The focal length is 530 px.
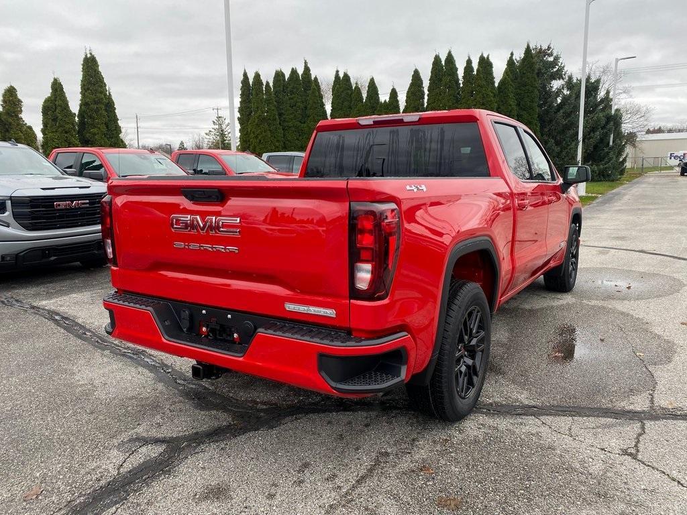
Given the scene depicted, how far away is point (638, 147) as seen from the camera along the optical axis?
227 ft

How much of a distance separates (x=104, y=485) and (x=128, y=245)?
131 cm

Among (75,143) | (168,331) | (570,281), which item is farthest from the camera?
(75,143)

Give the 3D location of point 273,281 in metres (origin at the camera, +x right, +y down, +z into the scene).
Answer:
(-0.35, 0.12, 2.61)

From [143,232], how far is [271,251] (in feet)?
3.10

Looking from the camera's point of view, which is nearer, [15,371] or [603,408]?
[603,408]

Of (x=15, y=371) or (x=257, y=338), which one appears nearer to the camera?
(x=257, y=338)

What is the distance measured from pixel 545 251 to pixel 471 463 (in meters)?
2.71

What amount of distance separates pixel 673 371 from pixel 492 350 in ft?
4.33

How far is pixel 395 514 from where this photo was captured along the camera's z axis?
2.37 metres

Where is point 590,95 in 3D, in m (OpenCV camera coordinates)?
(13.48, -8.86, 28.89)

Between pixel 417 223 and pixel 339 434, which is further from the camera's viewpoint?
pixel 339 434

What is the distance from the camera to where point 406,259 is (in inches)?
96.1

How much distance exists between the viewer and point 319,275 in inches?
96.2

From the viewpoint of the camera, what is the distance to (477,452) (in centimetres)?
287

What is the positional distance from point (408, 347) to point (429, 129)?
6.99 ft

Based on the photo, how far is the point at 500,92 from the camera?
28.3 metres

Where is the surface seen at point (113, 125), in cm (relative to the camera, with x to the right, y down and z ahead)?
(-1115, -641, 2556)

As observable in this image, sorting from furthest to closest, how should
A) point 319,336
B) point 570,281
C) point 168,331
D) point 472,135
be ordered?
point 570,281, point 472,135, point 168,331, point 319,336

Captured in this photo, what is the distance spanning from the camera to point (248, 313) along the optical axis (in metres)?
2.71

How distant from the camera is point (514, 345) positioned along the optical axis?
181 inches

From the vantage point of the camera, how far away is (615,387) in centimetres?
369

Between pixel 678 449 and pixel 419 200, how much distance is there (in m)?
2.00
